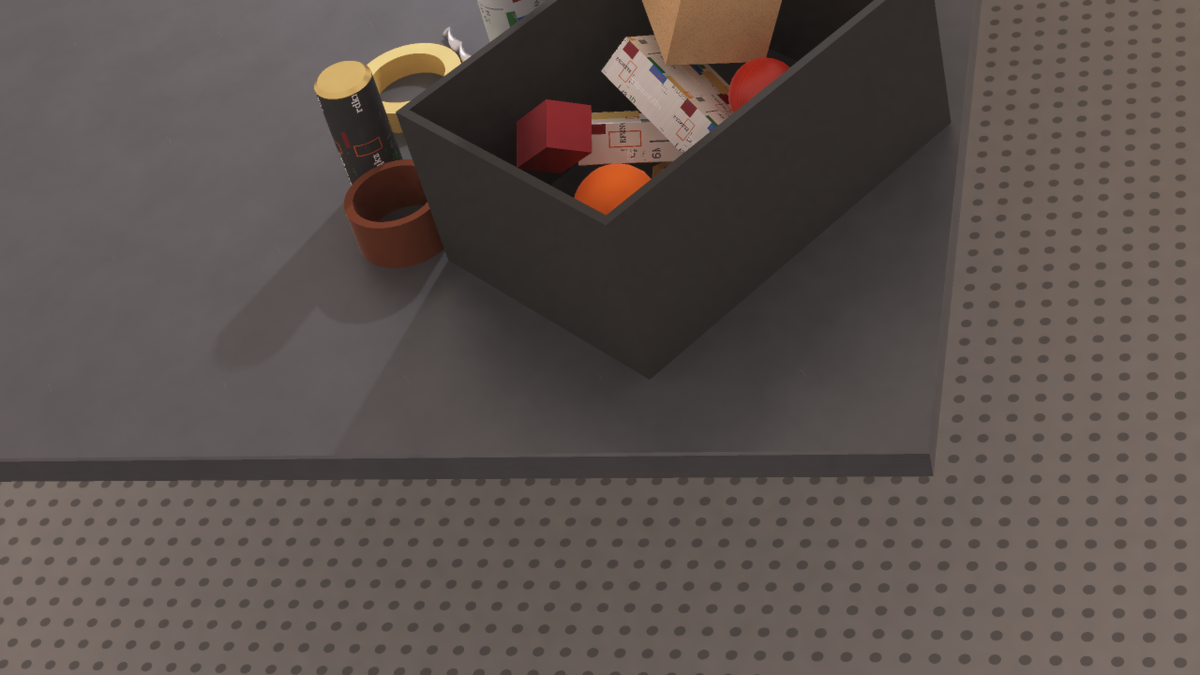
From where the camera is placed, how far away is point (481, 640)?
2517 mm

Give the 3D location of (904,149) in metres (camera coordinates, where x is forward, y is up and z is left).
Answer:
(1.912, 0.163, -0.264)

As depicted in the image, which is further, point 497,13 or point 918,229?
point 497,13

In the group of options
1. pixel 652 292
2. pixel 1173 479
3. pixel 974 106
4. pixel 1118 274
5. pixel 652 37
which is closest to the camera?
pixel 652 292

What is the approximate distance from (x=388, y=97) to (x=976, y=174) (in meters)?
1.026

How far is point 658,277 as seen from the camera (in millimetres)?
1751

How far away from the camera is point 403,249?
76.78 inches

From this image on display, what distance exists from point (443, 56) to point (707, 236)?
0.478m

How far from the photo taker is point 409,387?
1851 millimetres

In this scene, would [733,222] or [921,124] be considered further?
[921,124]

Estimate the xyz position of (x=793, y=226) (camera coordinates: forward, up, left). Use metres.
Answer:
(1.847, 0.093, -0.162)

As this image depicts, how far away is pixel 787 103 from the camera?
177.4 cm

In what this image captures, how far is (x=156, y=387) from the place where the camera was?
1920mm

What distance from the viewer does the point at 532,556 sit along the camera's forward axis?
259.2 centimetres

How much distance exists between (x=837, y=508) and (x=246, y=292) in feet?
2.780

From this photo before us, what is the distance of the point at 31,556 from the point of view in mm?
2773

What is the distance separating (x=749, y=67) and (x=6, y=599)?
1344 mm

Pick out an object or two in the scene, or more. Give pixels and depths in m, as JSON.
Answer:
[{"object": "block", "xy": [554, 136], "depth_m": 1.855}, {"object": "can", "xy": [356, 117], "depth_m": 1.960}]
